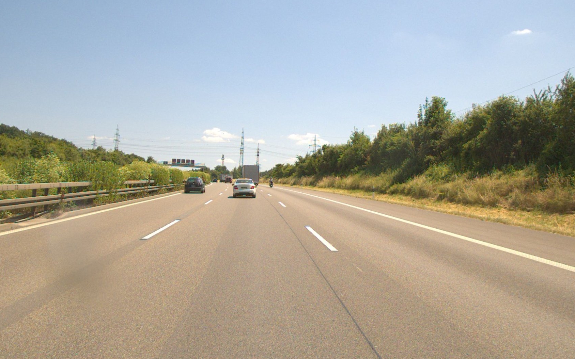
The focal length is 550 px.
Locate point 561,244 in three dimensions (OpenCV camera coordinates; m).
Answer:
(6.71, 1.52, 13.53)

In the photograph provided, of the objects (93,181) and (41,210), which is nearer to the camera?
(41,210)

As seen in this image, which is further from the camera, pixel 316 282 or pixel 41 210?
pixel 41 210

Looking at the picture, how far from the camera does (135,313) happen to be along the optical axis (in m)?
6.15

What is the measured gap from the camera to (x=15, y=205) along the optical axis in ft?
55.9

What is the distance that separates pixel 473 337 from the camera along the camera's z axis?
17.8 ft

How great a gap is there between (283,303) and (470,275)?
368cm

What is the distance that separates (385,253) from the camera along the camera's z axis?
37.4ft

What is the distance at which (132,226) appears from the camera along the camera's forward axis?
17113 millimetres

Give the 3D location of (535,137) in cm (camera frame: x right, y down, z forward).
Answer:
(1457, -234, 3246)

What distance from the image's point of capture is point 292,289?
766 centimetres

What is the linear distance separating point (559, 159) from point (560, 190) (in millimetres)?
7206

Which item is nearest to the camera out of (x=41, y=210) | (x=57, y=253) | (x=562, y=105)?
(x=57, y=253)

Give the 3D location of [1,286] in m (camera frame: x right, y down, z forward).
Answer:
(-4.02, 1.43, 7.68)

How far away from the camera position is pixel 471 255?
11.4 meters

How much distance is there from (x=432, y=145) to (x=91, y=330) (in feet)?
155

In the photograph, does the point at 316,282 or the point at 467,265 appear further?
the point at 467,265

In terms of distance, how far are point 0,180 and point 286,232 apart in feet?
34.4

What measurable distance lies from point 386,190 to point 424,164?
16.2 ft

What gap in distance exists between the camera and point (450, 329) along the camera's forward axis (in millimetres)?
5670

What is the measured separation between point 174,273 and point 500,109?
1269 inches

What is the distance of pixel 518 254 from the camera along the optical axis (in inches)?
458

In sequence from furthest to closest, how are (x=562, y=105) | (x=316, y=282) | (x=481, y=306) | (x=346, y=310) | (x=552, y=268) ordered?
(x=562, y=105)
(x=552, y=268)
(x=316, y=282)
(x=481, y=306)
(x=346, y=310)
